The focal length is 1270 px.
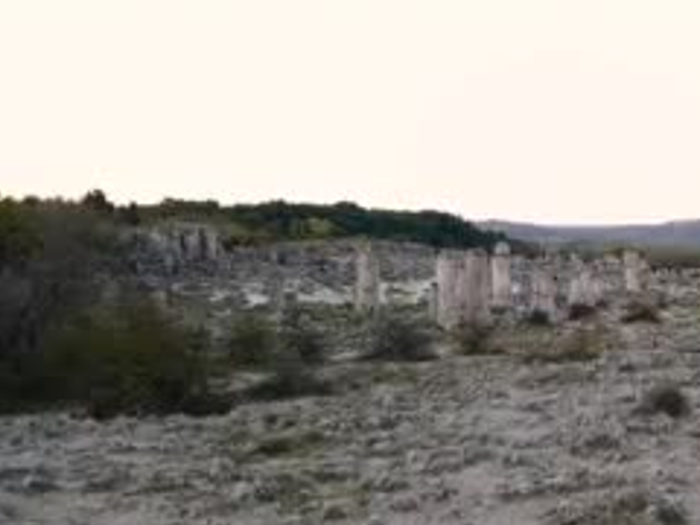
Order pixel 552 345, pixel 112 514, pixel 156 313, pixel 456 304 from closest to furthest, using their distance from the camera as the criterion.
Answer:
pixel 112 514 < pixel 156 313 < pixel 552 345 < pixel 456 304

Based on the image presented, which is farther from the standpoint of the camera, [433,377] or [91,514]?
[433,377]

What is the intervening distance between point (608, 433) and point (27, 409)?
969 centimetres

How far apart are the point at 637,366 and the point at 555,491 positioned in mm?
10519

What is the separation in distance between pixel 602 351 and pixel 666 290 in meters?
23.1

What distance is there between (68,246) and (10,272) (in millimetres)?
1742

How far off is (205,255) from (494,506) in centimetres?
4774

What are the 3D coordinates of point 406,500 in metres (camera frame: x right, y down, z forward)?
(0.55, 2.26, 12.16)

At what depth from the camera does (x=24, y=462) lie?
14990mm

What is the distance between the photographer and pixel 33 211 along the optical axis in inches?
1413

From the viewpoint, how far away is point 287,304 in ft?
120

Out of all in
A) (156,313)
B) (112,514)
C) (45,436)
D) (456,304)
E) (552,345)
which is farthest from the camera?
(456,304)

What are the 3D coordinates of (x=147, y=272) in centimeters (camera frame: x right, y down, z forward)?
(-765, 39, 5067)

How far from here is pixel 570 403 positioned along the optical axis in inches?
714

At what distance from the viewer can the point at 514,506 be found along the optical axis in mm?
11876

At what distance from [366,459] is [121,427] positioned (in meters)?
4.59

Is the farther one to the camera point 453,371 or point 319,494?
point 453,371

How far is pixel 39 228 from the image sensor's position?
97.4 feet

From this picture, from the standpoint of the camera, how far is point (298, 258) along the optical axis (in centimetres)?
6680

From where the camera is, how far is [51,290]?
2464 cm

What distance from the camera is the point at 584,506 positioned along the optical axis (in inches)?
447

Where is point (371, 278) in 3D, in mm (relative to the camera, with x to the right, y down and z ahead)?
(635, 448, 35534)

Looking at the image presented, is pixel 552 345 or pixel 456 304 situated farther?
pixel 456 304
